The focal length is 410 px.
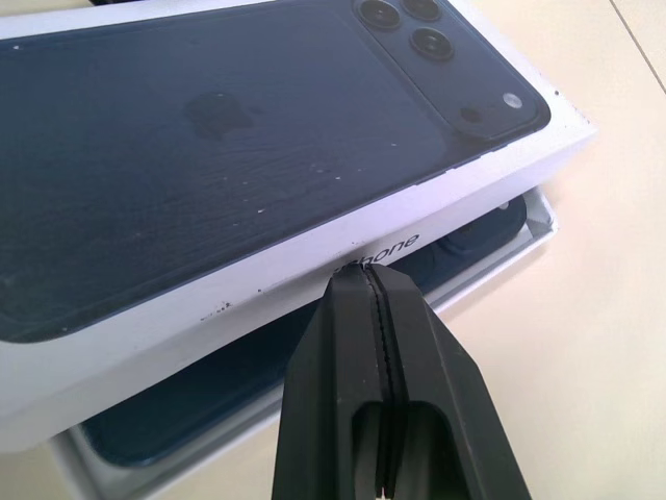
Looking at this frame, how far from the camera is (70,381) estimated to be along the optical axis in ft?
0.227

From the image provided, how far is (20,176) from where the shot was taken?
0.269 feet

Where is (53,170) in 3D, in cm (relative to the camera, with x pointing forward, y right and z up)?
(8.4, -5.6, 1.6)

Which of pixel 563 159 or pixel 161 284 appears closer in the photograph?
pixel 161 284

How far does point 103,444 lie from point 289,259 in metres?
0.064

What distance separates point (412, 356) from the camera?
0.064 meters

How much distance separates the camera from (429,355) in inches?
2.54

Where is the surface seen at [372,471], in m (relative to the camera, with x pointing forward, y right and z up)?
(0.060, 0.007, -0.033)

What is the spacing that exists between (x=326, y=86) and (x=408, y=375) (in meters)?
0.082

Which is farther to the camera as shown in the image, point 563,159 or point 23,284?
point 563,159

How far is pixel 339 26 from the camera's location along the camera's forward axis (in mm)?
127

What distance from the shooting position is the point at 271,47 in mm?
115

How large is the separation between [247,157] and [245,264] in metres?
0.027

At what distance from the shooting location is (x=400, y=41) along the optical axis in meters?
0.130

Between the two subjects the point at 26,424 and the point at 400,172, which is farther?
the point at 400,172

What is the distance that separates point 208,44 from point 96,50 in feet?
0.091

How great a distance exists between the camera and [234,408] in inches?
4.18

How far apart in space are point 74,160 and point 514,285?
0.503 feet

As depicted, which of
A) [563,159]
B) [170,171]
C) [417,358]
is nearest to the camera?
[417,358]

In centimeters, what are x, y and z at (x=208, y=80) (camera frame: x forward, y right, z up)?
(10.4, -3.0, 4.3)

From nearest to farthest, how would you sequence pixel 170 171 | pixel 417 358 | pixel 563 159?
pixel 417 358, pixel 170 171, pixel 563 159

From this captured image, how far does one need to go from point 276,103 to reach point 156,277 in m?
0.054

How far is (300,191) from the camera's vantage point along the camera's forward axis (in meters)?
0.094
